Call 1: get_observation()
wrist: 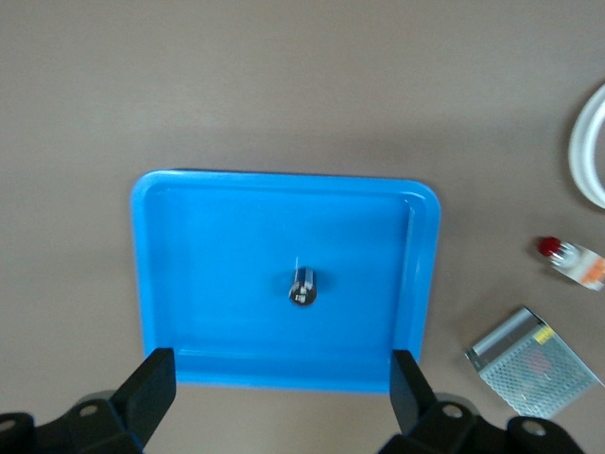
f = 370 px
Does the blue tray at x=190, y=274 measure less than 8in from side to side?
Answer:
No.
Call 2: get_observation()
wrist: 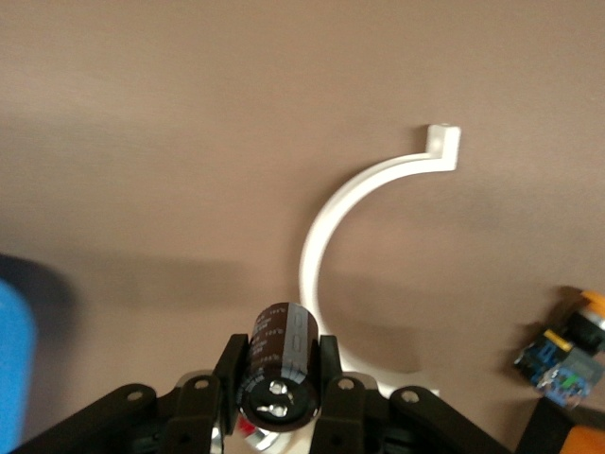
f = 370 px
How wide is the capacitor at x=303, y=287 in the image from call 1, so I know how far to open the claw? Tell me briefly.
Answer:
Roughly 1.0in.
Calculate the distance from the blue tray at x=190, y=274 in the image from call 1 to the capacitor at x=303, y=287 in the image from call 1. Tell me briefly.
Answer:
Around 5.8in, point to point.
